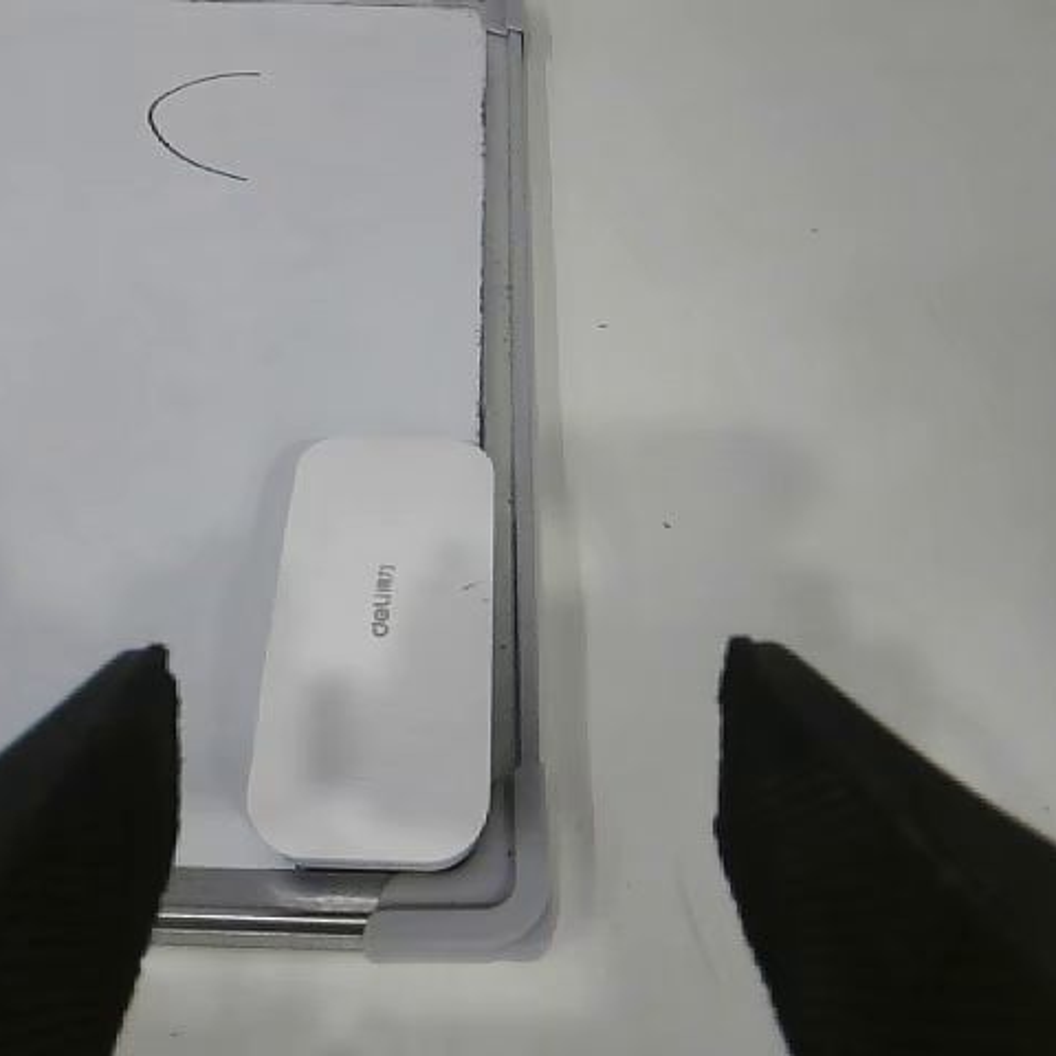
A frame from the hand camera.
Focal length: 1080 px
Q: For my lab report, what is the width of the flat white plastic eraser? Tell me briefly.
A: Side to side, the width of the flat white plastic eraser is about 6.0 centimetres.
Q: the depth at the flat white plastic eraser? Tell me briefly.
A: In this image, the depth of the flat white plastic eraser is roughly 28.5 centimetres.
